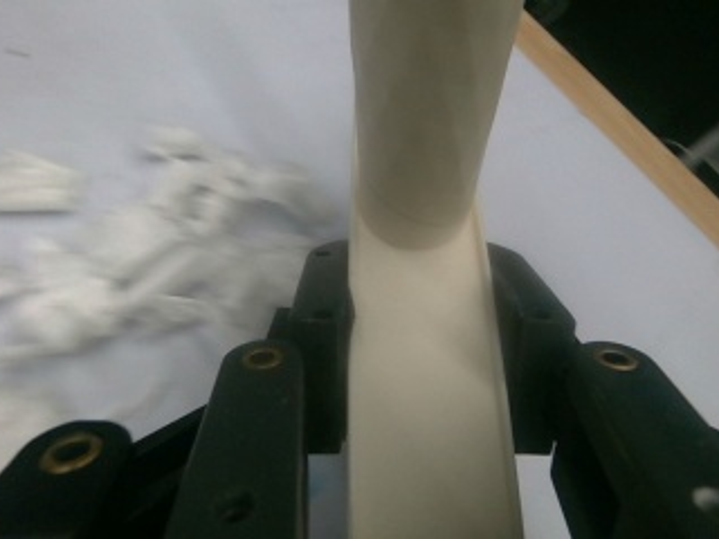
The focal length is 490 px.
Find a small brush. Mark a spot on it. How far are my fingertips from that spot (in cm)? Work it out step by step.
Where the fingertips would meet: at (408, 297), depth: about 11.2 cm
Small brush: at (430, 225), depth: about 9.8 cm
Ahead = object depth - fingertip depth = 9.8 - 11.2 = -1.4 cm
Right of the fingertips: about 0.3 cm
Down from the fingertips: about -1.5 cm
Distance = sqrt(ahead^2 + right^2 + down^2) = sqrt((-1.4)^2 + 0.3^2 + (-1.5)^2) = 2.1 cm
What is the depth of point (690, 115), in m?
1.345
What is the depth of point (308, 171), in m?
0.197
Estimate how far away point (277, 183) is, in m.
0.188
